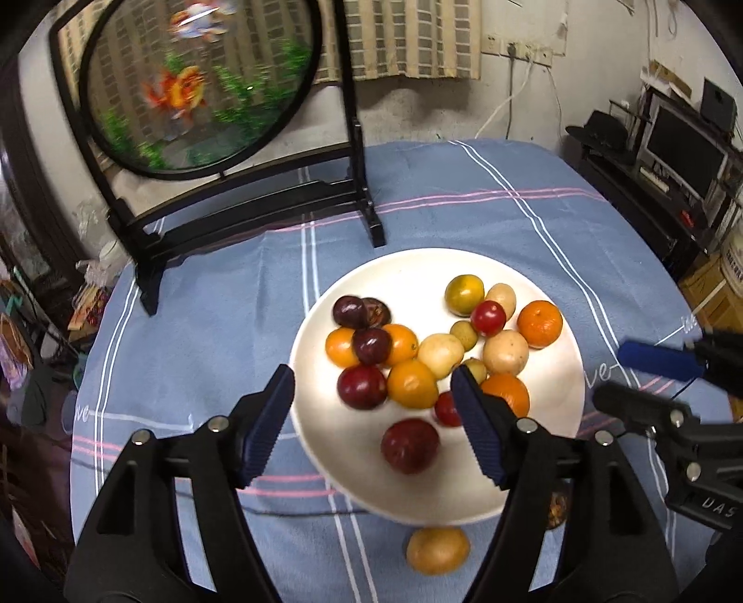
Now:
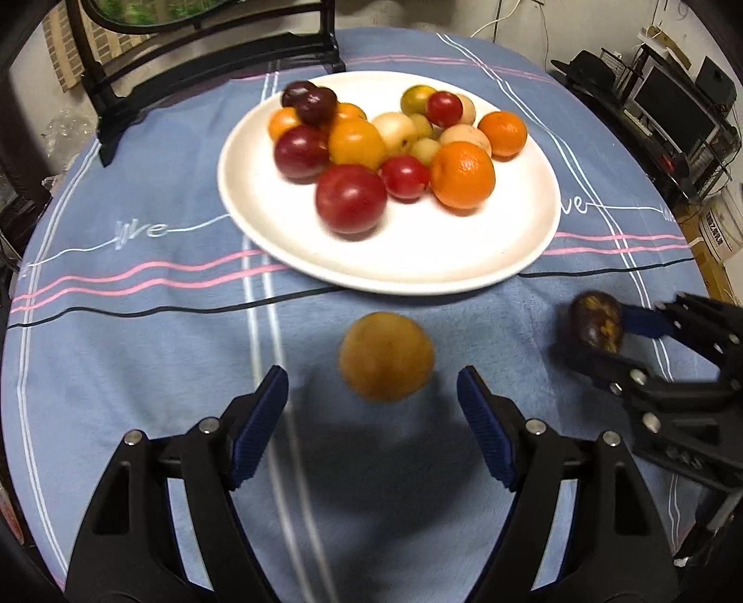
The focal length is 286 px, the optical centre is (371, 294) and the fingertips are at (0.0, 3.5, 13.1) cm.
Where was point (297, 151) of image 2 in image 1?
[360, 395]
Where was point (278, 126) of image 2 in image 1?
[335, 350]
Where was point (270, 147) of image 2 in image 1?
[332, 376]
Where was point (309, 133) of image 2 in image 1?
[369, 375]
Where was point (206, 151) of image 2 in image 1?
[261, 352]
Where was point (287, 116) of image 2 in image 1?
[342, 340]
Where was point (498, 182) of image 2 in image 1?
[532, 389]
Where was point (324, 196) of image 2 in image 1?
[391, 450]
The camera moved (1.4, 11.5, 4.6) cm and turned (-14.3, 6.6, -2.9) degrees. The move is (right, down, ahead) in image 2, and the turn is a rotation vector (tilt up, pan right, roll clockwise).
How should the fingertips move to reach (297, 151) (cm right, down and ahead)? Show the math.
Match in image 1: (360, 395)
Lens distortion: too large to triangulate
Estimated depth ≈ 16.1 cm
Right of the camera ≈ -4.7 cm
Down from the camera ≈ -9.0 cm
Offset = (right, down, depth) − fingertips = (-4.7, -9.0, 16.1) − (0.0, 3.5, 13.1) = (-4.7, -12.5, 3.0) cm
If I closed now, would that point be between the fingertips? no
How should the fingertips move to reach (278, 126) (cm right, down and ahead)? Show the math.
Match in image 1: (335, 350)
Lens distortion: too large to triangulate
Estimated depth ≈ 17.9 cm
Right of the camera ≈ -6.9 cm
Down from the camera ≈ -12.6 cm
Offset = (right, down, depth) − fingertips = (-6.9, -12.6, 17.9) − (0.0, 3.5, 13.1) = (-6.9, -16.1, 4.8) cm
If I closed now, would that point be between the fingertips? no
